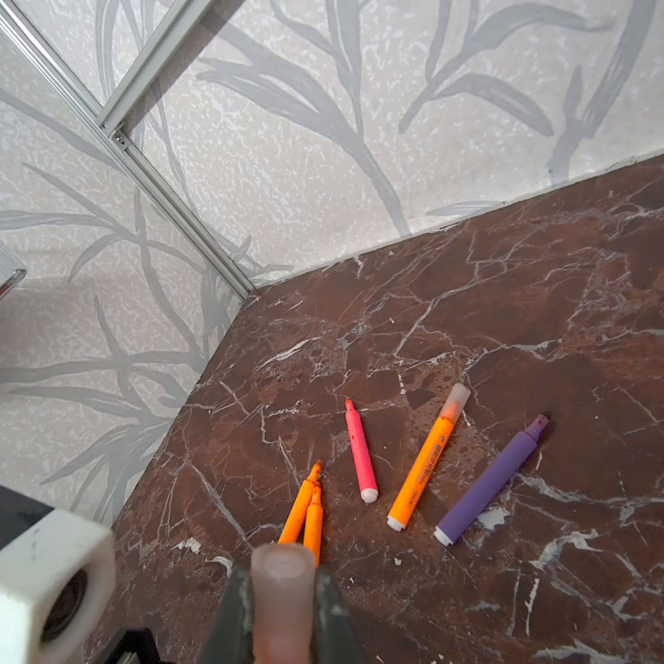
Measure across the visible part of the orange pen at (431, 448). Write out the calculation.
Actual size ≈ 13.4 cm
Endpoints: (393, 529), (462, 385)
Size in pixels = √((462 - 393)² + (529 - 385)²) = 160 px
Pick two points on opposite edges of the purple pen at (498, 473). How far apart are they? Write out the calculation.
Actual size ≈ 11.9 cm
Endpoints: (439, 541), (547, 418)
Size in pixels = √((547 - 439)² + (541 - 418)²) = 164 px
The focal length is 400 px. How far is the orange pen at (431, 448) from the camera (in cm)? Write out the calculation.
Distance = focal length · actual size / size in pixels = 400 · 13.4 / 160 = 33.5 cm
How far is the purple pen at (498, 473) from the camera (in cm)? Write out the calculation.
Distance = focal length · actual size / size in pixels = 400 · 11.9 / 164 = 29.0 cm
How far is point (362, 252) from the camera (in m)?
0.65
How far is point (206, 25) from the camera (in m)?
0.53
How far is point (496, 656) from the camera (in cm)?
24.1
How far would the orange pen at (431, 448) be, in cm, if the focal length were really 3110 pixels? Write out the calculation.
Distance = focal length · actual size / size in pixels = 3110 · 13.4 / 160 = 260.5 cm
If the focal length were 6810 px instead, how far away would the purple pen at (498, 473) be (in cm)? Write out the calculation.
Distance = focal length · actual size / size in pixels = 6810 · 11.9 / 164 = 494.1 cm
